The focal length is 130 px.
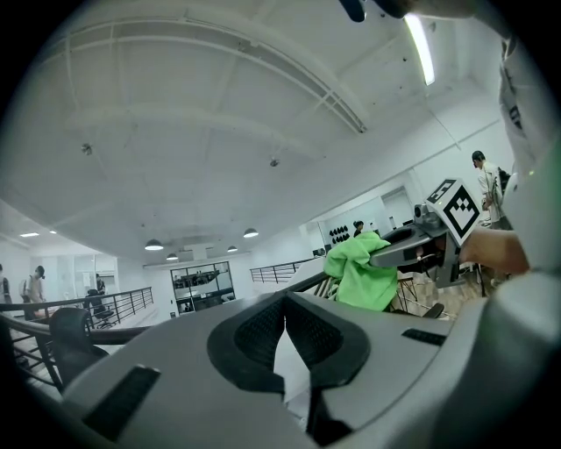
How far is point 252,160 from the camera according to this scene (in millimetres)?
3037

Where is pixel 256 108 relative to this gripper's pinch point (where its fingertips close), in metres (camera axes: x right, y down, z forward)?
(-0.476, -2.142, 1.747)

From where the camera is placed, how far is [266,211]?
5491mm

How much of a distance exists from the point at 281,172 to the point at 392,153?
2.89 meters

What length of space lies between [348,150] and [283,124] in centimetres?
173.5

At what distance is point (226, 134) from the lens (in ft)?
7.20

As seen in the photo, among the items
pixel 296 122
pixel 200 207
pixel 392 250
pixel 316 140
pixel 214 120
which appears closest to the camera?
pixel 392 250

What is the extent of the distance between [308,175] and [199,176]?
3.09 meters

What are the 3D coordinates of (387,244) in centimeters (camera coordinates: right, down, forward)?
(18.3, 3.1, 19.6)

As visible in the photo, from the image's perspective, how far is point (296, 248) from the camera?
5050 millimetres

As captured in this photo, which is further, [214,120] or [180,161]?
[180,161]

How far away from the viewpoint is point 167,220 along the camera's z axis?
3987 mm

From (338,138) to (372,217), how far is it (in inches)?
118.06

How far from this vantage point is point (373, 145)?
239.6 cm

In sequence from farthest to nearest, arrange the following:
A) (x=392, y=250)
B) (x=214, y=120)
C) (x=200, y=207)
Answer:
(x=200, y=207) > (x=214, y=120) > (x=392, y=250)

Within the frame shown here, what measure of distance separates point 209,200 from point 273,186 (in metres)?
2.19

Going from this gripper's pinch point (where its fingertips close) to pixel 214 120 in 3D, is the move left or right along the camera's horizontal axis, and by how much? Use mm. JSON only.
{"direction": "left", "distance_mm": 1180}

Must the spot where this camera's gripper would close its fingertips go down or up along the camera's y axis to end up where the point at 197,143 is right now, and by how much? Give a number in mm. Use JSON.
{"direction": "up", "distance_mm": 1734}

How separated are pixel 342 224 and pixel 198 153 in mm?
5363

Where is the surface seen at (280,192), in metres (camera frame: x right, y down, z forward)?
(-0.073, -1.234, 4.706)

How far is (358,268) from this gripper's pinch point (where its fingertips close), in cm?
16.7

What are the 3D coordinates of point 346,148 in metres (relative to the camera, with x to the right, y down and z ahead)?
(1.617, -1.982, 2.897)

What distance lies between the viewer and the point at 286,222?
487.1 cm

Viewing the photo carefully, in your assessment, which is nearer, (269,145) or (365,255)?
(365,255)

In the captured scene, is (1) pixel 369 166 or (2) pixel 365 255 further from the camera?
(1) pixel 369 166

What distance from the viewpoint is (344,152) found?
2.95 meters

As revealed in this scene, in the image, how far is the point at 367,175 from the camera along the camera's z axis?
265.6 cm
